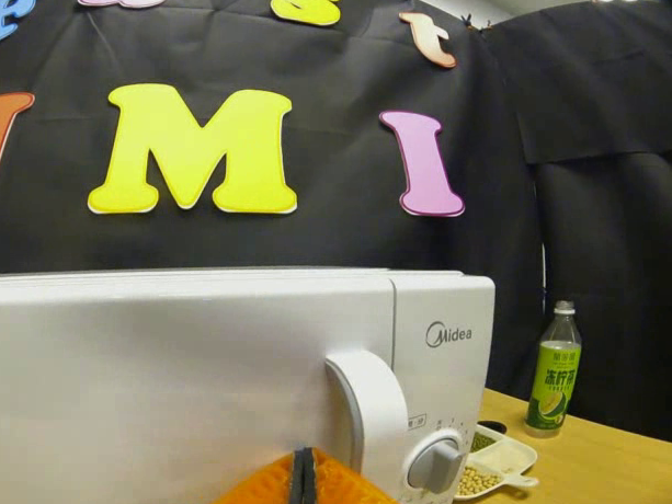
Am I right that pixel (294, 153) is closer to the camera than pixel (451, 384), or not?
no

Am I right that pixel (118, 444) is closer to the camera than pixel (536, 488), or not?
yes

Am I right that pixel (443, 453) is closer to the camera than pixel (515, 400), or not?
yes

